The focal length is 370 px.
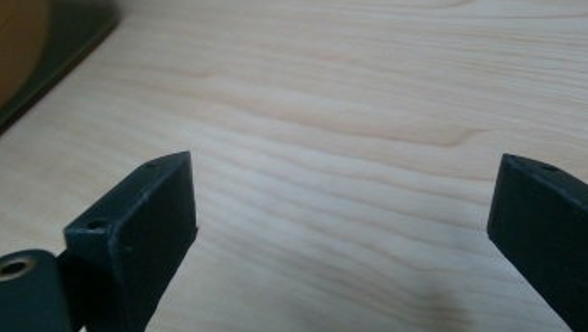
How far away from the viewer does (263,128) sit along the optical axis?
0.553 ft

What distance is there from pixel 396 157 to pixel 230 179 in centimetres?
6.8

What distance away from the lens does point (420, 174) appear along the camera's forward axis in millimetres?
143

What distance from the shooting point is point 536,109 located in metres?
0.152

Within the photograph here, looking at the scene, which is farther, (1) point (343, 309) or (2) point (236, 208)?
(2) point (236, 208)

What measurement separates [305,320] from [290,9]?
0.177 meters

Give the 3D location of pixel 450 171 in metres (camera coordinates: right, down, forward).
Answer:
(0.061, 0.002, 0.142)

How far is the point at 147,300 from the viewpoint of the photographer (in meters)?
0.073

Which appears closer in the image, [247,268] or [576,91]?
[247,268]

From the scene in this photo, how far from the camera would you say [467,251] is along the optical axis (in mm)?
123

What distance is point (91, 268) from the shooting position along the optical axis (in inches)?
2.52

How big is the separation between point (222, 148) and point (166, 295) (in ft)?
0.210

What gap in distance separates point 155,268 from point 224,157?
3.51 inches

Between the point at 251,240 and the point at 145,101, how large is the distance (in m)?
0.101

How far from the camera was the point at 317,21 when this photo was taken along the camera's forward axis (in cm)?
21.1

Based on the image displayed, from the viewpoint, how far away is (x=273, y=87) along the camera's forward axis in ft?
0.600

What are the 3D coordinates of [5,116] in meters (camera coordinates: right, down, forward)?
(-0.153, -0.026, 0.199)

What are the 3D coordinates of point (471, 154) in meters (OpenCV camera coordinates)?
(0.070, -0.005, 0.145)

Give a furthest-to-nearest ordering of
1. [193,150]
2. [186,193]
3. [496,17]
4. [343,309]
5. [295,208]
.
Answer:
[496,17]
[193,150]
[295,208]
[343,309]
[186,193]

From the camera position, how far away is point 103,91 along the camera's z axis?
20.1 cm

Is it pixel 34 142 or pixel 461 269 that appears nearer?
pixel 461 269

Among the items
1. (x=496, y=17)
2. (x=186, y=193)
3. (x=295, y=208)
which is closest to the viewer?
(x=186, y=193)

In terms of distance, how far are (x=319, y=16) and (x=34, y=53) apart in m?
0.160
